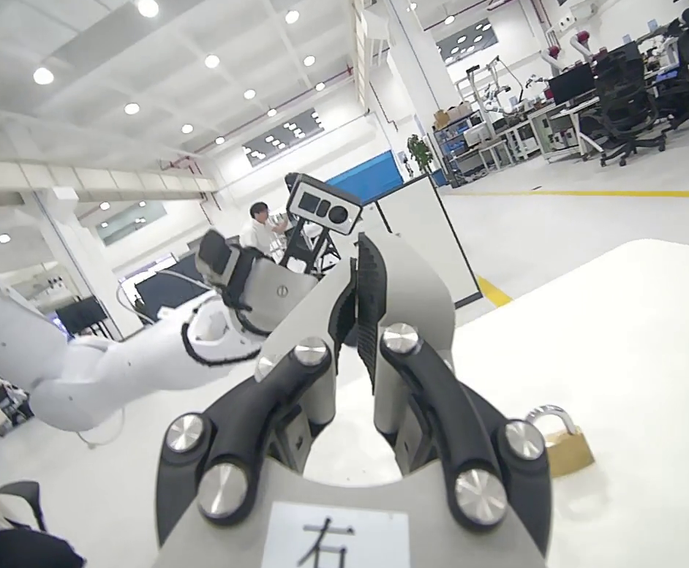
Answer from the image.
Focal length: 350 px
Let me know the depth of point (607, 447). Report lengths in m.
Looks like 0.29 metres.
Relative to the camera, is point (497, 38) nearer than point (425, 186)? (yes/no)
No.
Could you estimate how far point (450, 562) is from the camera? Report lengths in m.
Its depth is about 0.06 metres.
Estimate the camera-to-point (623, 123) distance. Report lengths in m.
Close to 3.54 metres.
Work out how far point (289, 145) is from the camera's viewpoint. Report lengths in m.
6.76 metres or so.
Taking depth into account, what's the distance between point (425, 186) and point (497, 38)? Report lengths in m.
Roughly 6.02 metres.
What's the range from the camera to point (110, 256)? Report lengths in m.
The camera is 6.35 metres from point (110, 256).
